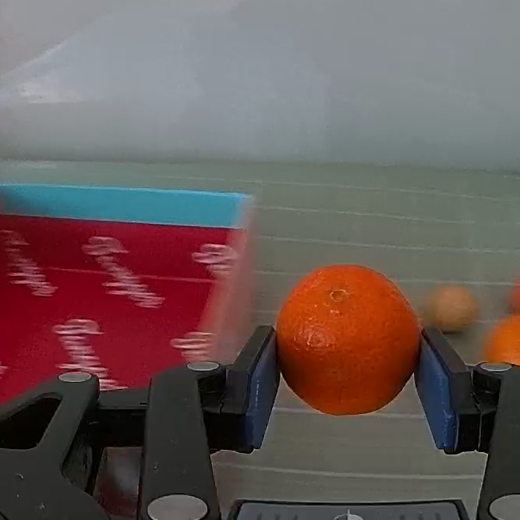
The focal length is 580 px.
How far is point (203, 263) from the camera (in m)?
0.319
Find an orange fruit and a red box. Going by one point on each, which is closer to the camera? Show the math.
Orange fruit: at (347, 329), depth ≈ 11.7 cm
Red box: at (35, 283), depth ≈ 31.2 cm
Compare the depths: 11.7 < 31.2
Answer: orange fruit
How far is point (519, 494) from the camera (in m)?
0.063
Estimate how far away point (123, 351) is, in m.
0.270
